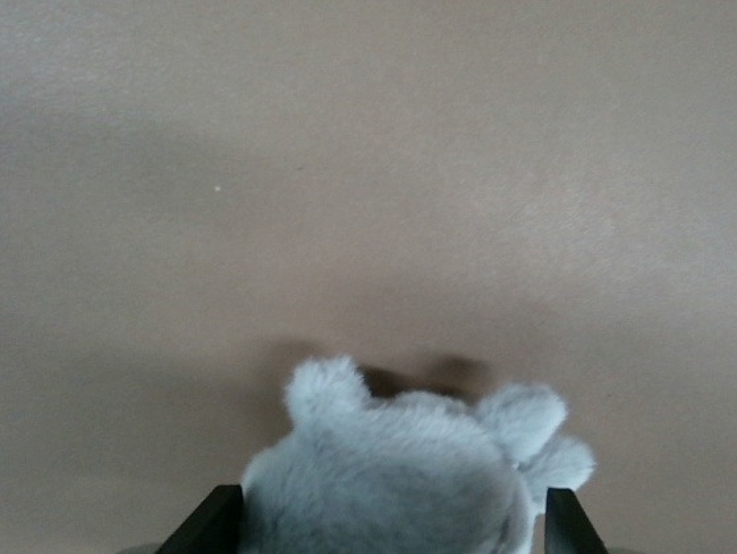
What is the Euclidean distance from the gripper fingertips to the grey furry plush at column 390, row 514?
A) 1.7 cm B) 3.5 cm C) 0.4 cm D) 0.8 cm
B) 3.5 cm
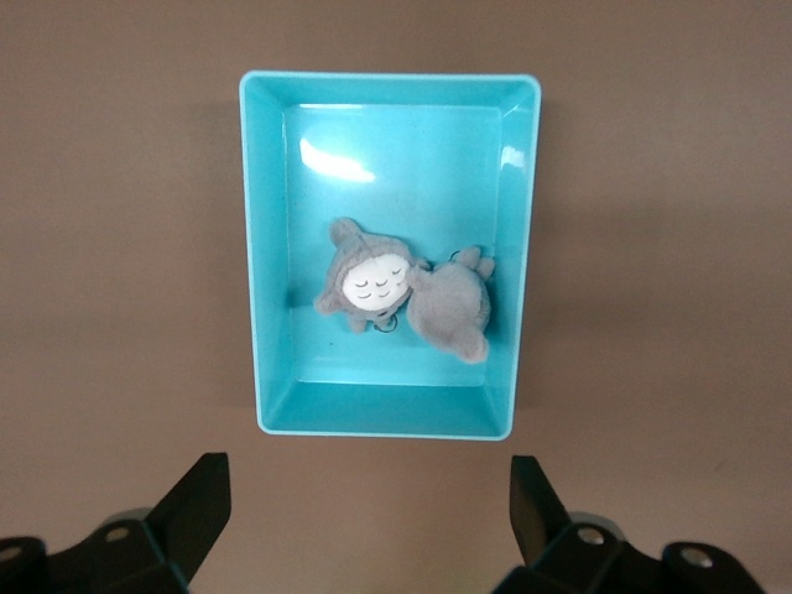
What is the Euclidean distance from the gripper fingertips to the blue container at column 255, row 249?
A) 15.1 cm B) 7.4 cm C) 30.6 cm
C) 30.6 cm
